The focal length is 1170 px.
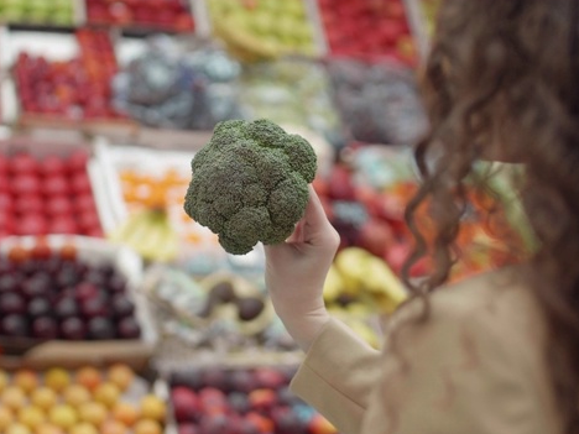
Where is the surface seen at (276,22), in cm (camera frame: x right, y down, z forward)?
(-6, -90, 538)

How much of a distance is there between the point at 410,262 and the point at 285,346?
2.46 m

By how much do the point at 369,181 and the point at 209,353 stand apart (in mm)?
1379

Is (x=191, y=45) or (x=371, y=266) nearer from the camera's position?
(x=371, y=266)

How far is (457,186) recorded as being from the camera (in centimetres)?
102

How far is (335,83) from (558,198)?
4.16 m

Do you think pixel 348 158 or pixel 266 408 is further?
pixel 348 158

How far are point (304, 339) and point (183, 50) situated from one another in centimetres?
346

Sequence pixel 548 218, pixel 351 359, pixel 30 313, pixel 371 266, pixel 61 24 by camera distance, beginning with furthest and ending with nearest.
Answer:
1. pixel 61 24
2. pixel 371 266
3. pixel 30 313
4. pixel 351 359
5. pixel 548 218

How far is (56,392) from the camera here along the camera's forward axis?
316 centimetres

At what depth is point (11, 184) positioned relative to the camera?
4078 mm

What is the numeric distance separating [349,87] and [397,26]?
72 centimetres

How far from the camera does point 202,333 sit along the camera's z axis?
3385 millimetres

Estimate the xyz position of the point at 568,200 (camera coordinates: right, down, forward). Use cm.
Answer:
(23, -1, 96)

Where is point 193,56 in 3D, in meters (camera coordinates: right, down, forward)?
(-0.39, -0.66, 4.79)

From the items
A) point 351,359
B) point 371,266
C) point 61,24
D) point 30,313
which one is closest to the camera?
point 351,359

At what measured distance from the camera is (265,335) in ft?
11.5

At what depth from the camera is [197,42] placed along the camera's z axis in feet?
16.0

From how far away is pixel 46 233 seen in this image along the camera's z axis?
3.92 metres

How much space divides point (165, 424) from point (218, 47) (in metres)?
2.18

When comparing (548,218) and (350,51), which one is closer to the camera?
(548,218)

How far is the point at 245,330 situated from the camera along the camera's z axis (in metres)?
3.48

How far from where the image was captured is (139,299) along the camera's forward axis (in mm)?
3442
